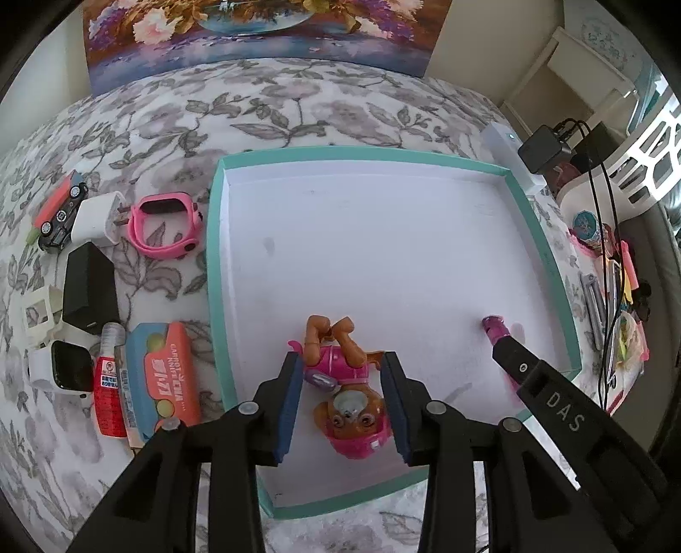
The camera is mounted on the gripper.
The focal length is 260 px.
19 in — is the spot at (409,170) closer than that to the camera?
A. Yes B. No
A.
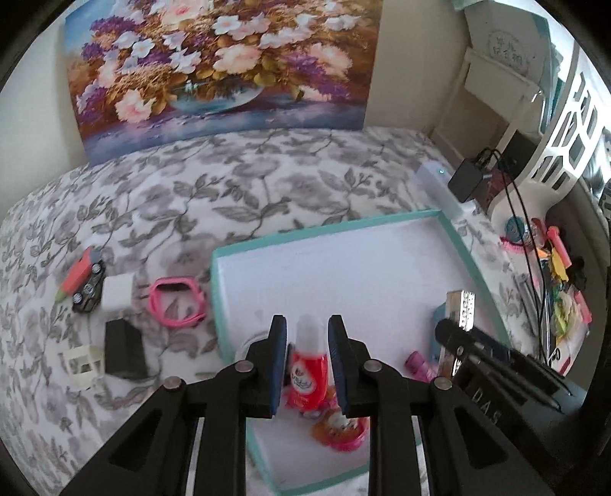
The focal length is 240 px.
2 in — is the spot at (338,335) closer than that to the camera?
A. Yes B. No
B.
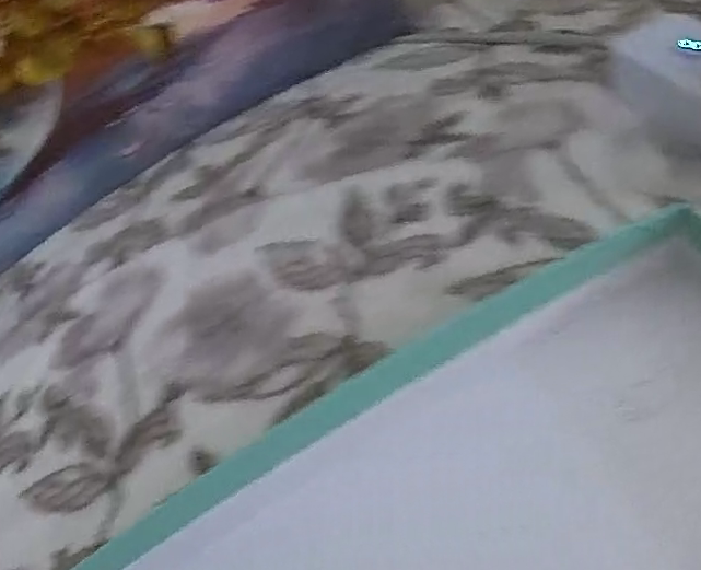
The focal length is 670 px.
22 in — is the spot at (57,359) closer than that to the camera?
A. No B. Yes
B.
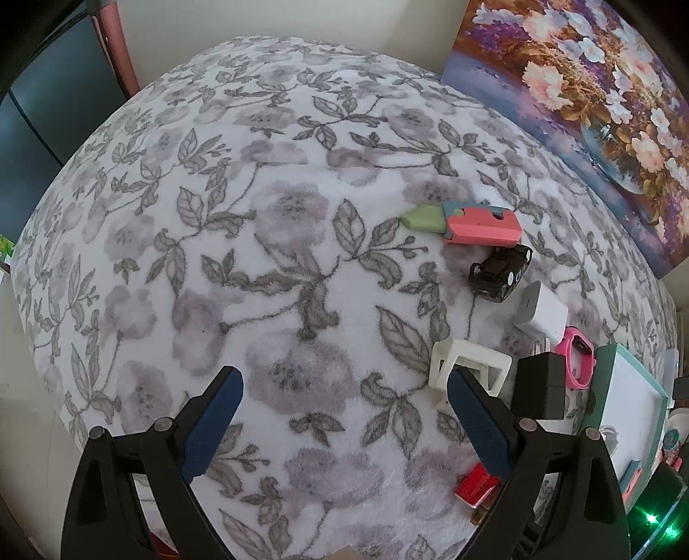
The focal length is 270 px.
20 in — is the spot at (376,286) closer than that to the camera?
A. Yes B. No
A.
